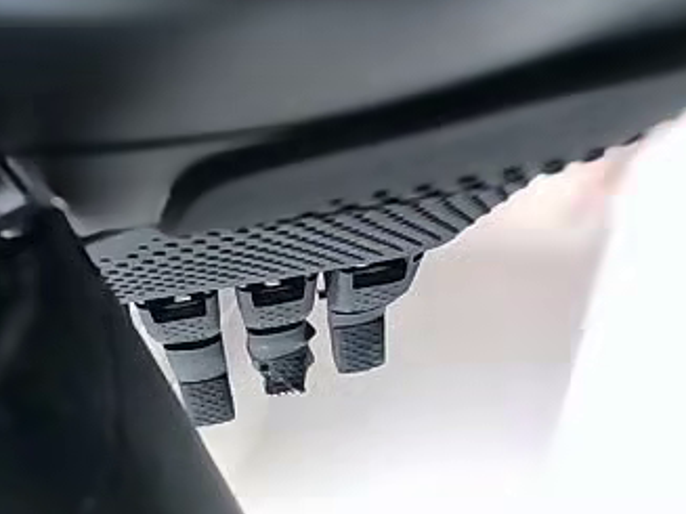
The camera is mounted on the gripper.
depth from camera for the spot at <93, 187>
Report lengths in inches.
2.6 in
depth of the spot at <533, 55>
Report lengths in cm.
7.0 cm
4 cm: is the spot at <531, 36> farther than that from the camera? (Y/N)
Y
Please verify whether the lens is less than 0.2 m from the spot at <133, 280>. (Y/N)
Y
